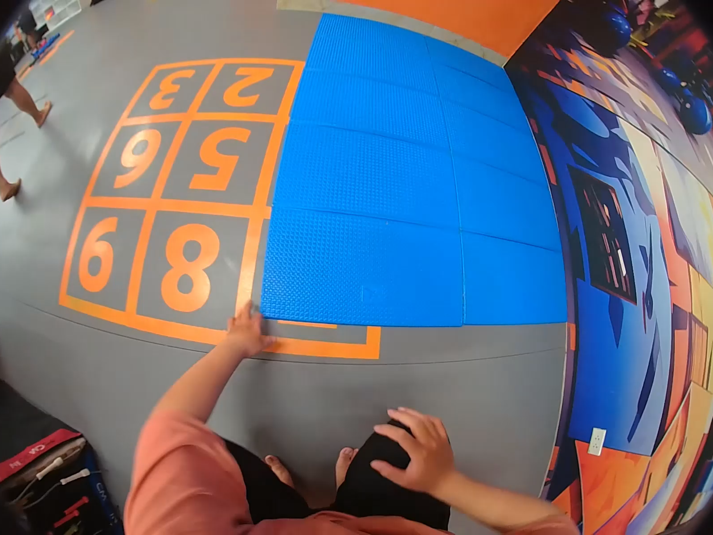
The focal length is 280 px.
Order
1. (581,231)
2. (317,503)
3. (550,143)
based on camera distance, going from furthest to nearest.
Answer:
(550,143)
(581,231)
(317,503)

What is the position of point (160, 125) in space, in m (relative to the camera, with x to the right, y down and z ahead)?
(-0.756, -0.549, 0.748)

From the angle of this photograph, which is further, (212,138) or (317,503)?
(212,138)

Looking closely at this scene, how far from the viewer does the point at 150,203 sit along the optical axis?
2.289 feet

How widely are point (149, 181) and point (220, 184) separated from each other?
0.289 m

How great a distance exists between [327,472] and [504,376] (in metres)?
0.730

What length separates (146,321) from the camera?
1.897 feet

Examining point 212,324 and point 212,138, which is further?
point 212,138

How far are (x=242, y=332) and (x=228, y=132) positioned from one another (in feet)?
2.297

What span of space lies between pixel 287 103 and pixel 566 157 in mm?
1325

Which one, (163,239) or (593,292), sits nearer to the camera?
(163,239)

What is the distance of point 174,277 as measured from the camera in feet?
2.180

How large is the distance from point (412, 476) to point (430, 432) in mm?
76

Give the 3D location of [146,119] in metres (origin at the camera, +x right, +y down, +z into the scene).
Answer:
(-0.884, -0.625, 0.768)

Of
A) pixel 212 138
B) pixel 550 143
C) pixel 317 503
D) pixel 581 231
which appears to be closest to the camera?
pixel 317 503

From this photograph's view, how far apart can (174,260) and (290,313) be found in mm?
386

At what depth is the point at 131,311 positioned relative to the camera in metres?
0.609

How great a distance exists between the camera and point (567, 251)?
1008 mm

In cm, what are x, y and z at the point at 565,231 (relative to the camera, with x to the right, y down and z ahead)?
(101.0, -17.5, 103.2)

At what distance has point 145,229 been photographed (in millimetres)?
673

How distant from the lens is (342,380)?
0.732 m

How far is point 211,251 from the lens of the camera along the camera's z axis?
2.342 ft

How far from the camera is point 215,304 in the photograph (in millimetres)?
681
